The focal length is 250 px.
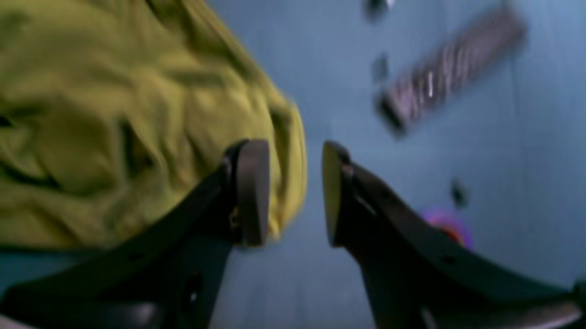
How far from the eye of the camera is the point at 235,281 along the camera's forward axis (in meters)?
0.210

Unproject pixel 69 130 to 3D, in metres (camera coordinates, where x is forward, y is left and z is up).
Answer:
(0.202, 0.182, 0.028)

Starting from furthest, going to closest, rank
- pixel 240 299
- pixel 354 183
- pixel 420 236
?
pixel 240 299, pixel 354 183, pixel 420 236

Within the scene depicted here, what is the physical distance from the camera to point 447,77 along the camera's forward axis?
8.78 inches

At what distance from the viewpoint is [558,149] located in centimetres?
23.3

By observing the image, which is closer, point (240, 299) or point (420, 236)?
point (420, 236)

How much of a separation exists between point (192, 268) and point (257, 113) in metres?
0.162

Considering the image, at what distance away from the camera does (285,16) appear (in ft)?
0.749

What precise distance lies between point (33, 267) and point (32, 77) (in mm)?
159

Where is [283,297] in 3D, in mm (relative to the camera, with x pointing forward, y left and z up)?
(209, 9, -111)

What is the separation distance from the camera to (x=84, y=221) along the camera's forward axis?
0.199 m

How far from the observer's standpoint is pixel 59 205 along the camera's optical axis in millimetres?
202

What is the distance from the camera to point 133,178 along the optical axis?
0.211m

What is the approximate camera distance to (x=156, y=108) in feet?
0.686

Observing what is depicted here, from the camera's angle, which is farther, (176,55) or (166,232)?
(176,55)

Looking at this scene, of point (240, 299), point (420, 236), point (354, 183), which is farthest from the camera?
point (240, 299)

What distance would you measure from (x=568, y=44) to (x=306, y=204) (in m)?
0.302

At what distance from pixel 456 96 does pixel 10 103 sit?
0.382 metres

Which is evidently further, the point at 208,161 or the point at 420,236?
the point at 208,161

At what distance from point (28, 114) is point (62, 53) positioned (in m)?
0.059

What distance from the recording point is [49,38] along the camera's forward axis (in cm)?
21.1

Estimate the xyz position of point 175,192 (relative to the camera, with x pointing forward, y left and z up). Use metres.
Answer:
(0.212, 0.100, -0.023)

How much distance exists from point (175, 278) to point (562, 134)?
0.338 metres
